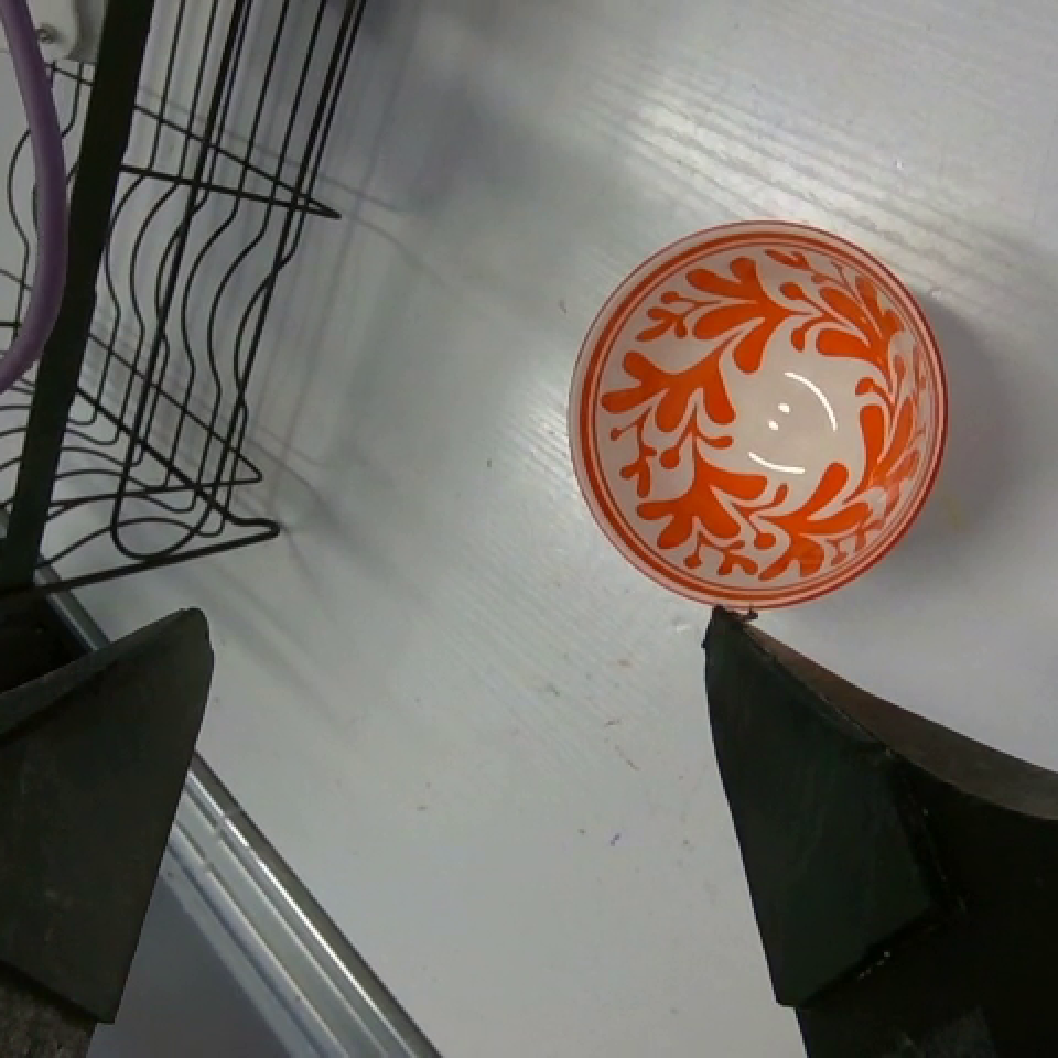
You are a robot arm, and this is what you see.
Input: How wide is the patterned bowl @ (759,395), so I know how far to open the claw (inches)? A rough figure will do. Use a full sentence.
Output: The breadth of the patterned bowl @ (759,395) is about 4 in.
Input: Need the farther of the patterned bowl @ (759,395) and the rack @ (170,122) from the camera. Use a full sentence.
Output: Comparing the patterned bowl @ (759,395) with the rack @ (170,122), the object at greater depth is the rack.
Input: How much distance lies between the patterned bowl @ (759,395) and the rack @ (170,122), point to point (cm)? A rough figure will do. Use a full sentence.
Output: The direct distance between the patterned bowl @ (759,395) and the rack @ (170,122) works out to 36 cm.
